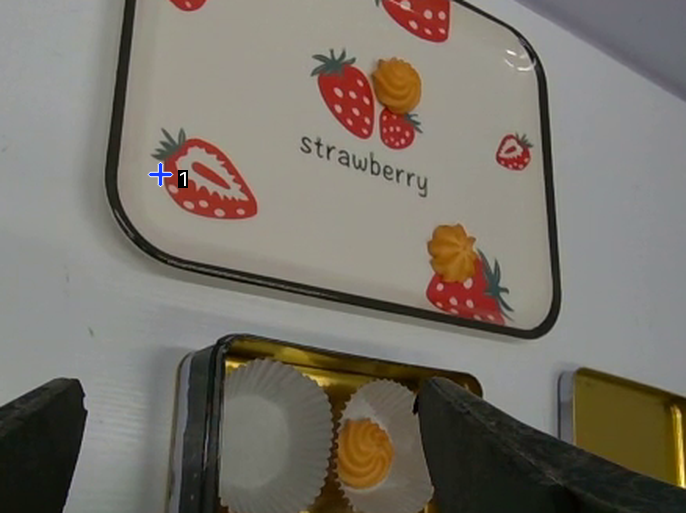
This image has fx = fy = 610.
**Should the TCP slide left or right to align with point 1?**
Left

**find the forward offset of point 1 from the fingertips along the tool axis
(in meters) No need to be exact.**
0.19m

